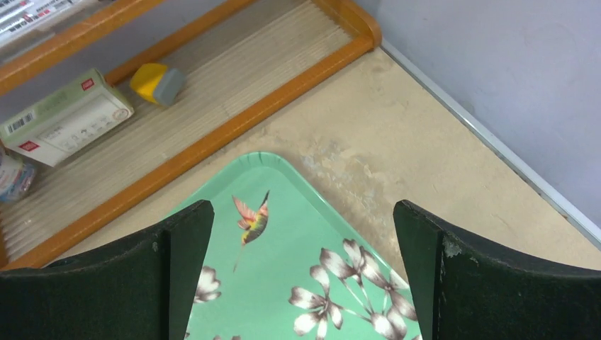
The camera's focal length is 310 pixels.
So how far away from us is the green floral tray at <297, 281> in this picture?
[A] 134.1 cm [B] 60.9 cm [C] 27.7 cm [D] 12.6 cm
C
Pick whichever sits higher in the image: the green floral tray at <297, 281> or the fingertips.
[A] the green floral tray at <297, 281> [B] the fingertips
B
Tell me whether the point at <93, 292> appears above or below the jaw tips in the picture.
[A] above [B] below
B
